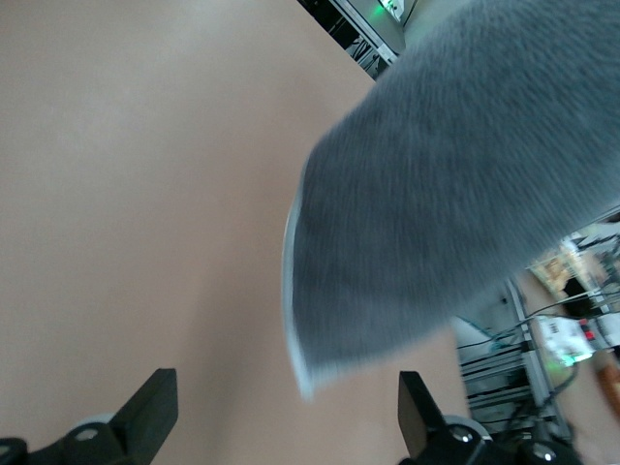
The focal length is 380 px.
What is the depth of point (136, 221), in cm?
48.7
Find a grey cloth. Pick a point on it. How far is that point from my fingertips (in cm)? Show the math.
Where the fingertips would meet: pixel (289, 378), depth ≈ 16.4 cm
Grey cloth: pixel (479, 152), depth ≈ 15.7 cm
Ahead = object depth − fingertip depth = 15.7 − 16.4 = -0.7 cm
Right of the fingertips ≈ 8.0 cm
Down from the fingertips ≈ -9.8 cm
Straight-line distance = √(ahead² + right² + down²) = √((-0.7)² + 8.0² + (-9.8)²) = 12.7 cm
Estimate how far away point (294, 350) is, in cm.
21.9
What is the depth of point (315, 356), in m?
0.212
